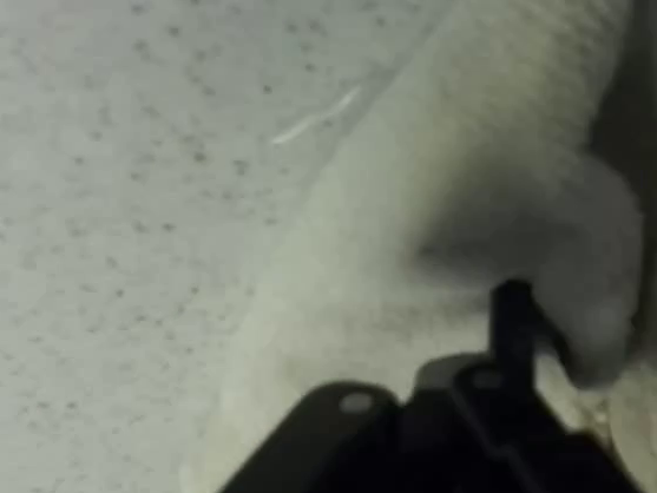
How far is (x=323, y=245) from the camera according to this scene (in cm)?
15.5

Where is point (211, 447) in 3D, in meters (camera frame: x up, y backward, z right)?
(-0.048, -0.217, -0.027)

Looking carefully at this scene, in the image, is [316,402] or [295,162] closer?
[316,402]

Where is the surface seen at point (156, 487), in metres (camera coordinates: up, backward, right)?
(-0.063, -0.240, -0.043)

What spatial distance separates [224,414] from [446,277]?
0.254 ft

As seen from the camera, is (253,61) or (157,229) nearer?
(253,61)

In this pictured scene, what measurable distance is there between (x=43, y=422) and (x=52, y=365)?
25 millimetres

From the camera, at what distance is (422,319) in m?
0.16

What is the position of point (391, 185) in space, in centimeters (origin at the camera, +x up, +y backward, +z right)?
(1.0, -13.9, 1.0)

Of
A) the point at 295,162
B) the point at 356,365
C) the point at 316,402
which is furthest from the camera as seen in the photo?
the point at 356,365

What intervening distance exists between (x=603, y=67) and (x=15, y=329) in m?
0.12

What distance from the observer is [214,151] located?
0.482ft

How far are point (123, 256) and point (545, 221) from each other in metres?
0.08

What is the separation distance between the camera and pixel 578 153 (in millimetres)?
130

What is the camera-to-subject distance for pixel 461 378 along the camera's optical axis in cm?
12.5

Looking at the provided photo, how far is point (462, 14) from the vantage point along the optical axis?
4.81 inches

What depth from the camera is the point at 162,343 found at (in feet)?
0.62

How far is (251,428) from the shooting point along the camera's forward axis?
0.20 metres

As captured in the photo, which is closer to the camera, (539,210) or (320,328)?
(539,210)

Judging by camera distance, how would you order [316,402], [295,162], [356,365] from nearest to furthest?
1. [316,402]
2. [295,162]
3. [356,365]

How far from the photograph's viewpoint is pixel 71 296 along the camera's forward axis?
17.6 cm

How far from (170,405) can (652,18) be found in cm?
13.8
